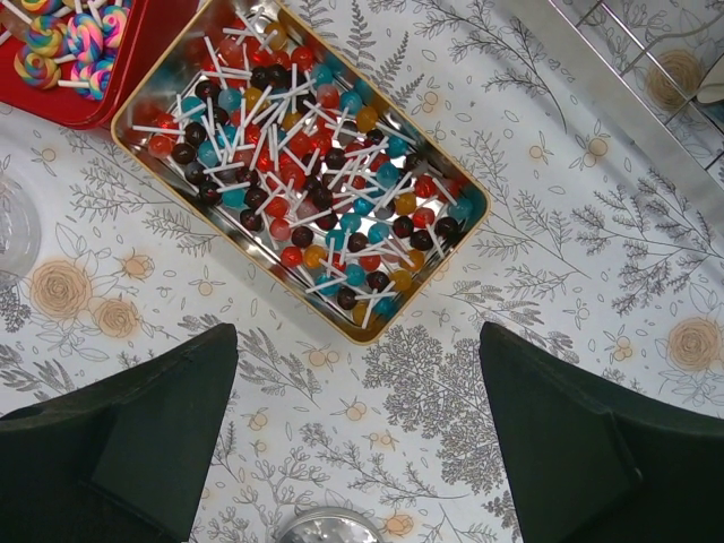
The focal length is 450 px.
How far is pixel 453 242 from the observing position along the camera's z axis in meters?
0.285

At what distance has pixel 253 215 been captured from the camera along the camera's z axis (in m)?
0.279

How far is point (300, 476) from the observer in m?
0.317

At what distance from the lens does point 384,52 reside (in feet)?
0.932

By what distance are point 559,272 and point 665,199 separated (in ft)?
0.286

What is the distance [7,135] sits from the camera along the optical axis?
284 mm

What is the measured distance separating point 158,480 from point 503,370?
0.298 ft

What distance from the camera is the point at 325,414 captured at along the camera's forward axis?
12.28 inches

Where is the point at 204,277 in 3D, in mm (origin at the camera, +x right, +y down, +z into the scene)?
(-106, 1, 298)

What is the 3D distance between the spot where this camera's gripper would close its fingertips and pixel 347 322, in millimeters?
148

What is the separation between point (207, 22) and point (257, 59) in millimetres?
35

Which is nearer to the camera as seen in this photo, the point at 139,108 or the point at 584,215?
the point at 139,108

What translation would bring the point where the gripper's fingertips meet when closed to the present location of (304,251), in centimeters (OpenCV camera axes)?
(-3.6, -3.5, 13.8)

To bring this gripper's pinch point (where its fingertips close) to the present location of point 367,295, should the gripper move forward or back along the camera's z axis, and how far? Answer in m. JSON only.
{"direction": "forward", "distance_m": 0.133}

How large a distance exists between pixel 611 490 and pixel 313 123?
25.2 centimetres

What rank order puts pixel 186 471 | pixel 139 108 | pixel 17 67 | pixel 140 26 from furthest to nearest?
pixel 17 67 → pixel 139 108 → pixel 140 26 → pixel 186 471

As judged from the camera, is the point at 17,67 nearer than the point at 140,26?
No

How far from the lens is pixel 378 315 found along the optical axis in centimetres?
29.1

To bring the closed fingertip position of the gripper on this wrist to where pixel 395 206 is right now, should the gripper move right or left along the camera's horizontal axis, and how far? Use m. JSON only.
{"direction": "right", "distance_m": 0.022}

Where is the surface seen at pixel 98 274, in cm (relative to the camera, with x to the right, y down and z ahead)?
(-17.7, -0.2, 29.6)

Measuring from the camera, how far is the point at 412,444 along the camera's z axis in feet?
1.038

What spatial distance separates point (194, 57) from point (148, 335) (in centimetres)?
18.1

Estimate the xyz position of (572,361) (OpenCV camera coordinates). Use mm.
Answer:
(149, 60, 312)

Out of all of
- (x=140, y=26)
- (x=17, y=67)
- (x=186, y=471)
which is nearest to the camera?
(x=186, y=471)

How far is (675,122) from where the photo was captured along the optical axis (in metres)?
0.294

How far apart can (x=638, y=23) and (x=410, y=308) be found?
0.238 meters

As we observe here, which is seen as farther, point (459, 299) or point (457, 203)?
point (459, 299)
